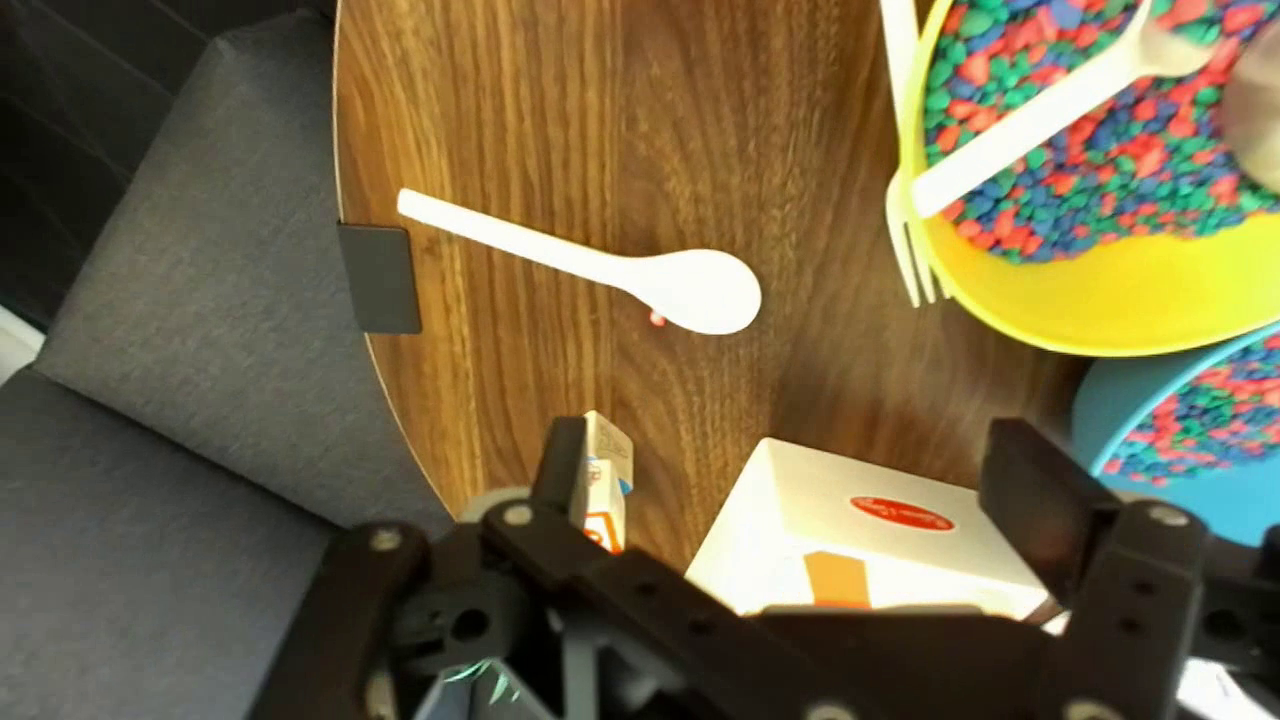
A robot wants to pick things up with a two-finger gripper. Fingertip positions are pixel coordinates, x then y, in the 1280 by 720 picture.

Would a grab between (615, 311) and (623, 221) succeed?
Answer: Yes

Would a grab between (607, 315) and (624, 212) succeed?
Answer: Yes

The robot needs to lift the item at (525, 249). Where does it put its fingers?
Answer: [[611, 319], [631, 208]]

